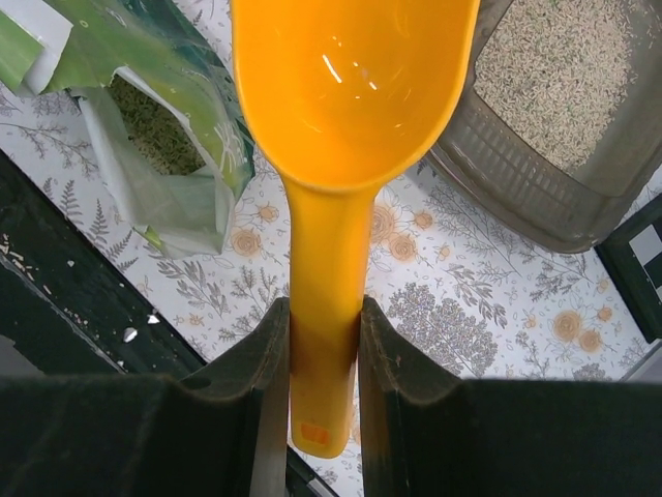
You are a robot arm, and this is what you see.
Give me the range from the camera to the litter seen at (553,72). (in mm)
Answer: Around 440 millimetres
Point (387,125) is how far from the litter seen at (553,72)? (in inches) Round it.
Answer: Around 17 inches
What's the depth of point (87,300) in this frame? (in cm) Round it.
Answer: Around 41 centimetres
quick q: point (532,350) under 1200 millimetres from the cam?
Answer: Yep
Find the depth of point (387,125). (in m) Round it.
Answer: Around 0.11 metres
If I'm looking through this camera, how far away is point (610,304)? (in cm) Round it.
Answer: Around 51 centimetres
